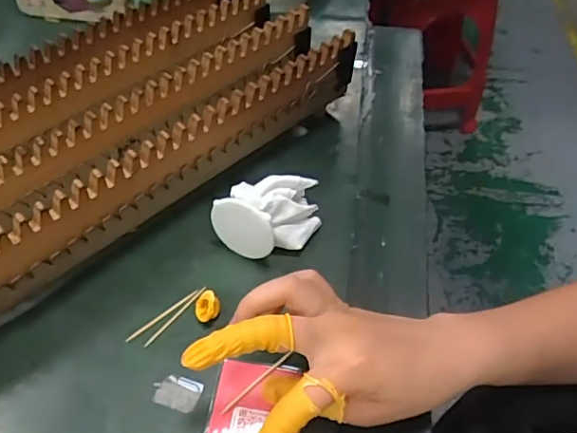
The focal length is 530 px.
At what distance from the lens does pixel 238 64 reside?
466mm

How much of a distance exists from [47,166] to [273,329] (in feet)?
0.70

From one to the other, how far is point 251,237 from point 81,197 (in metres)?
0.12

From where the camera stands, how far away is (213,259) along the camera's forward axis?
40.3 centimetres

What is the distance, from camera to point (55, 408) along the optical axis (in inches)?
12.46

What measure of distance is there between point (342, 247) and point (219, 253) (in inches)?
3.84

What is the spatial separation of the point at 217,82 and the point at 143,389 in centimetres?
26.4

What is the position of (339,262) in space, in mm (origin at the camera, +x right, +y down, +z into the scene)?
(37, 37, 415)

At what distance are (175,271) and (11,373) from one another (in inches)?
5.12

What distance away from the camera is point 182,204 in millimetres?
415

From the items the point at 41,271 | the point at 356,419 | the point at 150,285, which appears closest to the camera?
the point at 356,419

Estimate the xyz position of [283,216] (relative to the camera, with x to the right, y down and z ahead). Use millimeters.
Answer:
(-6, 1, 401)

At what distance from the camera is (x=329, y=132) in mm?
507

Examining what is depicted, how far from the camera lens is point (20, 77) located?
43.0cm

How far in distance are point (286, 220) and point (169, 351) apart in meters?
0.13

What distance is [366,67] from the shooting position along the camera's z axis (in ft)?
1.93

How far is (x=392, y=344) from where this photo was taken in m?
0.31

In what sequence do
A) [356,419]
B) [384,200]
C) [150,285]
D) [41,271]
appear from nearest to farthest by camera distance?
[356,419] → [41,271] → [150,285] → [384,200]

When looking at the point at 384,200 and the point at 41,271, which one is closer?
the point at 41,271

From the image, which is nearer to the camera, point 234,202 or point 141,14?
point 234,202

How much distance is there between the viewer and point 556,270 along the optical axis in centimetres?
138.8

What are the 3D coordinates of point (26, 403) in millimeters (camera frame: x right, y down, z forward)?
(-168, 119, 317)
